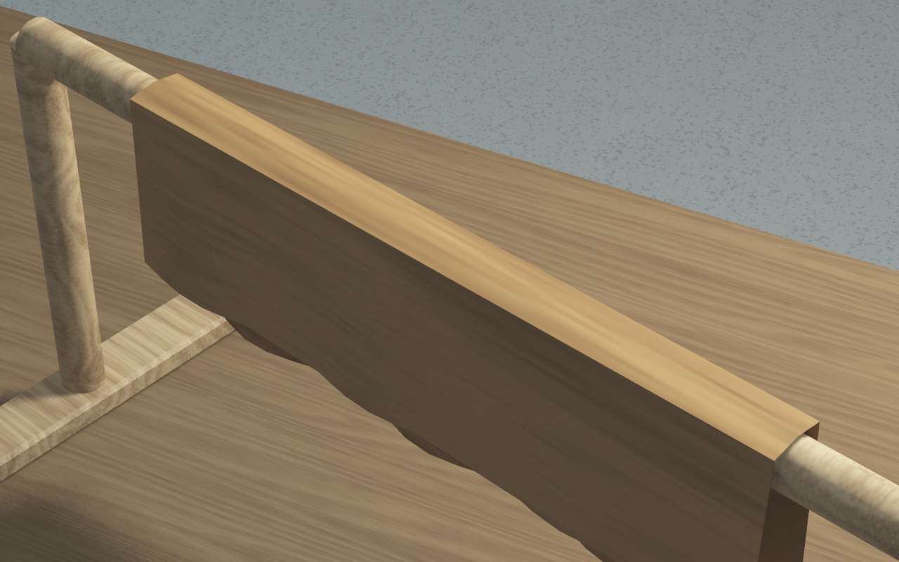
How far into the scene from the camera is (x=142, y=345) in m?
0.97

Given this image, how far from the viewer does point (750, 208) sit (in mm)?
2410

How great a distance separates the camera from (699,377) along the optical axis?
0.67 meters

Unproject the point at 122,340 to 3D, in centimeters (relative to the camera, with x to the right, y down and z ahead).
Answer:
(-14.6, 2.7, 97.3)

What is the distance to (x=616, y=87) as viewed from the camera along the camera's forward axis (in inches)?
102.48

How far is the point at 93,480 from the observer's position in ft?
3.02

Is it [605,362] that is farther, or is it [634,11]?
[634,11]

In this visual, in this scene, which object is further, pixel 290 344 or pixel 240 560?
pixel 240 560

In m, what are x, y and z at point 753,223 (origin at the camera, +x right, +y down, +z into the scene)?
(0.335, -0.064, 2.389)

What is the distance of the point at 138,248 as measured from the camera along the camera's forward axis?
104.6cm

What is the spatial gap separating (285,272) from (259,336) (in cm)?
8.9

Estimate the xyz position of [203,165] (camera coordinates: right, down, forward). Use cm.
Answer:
(-8.8, -4.1, 77.9)

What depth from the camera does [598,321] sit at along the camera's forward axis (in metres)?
0.69

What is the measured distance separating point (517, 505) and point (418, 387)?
173 mm

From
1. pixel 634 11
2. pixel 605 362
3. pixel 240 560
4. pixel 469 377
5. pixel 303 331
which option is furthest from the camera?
pixel 634 11

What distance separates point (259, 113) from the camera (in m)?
1.14

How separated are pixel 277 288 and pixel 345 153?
333 millimetres

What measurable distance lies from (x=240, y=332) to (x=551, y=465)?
0.645ft

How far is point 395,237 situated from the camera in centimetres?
72.7

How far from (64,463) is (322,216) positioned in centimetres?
24.2

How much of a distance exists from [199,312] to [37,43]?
19.4 cm

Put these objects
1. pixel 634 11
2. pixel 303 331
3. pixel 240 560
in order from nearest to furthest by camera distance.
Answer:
pixel 303 331 < pixel 240 560 < pixel 634 11

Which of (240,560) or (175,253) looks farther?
(240,560)
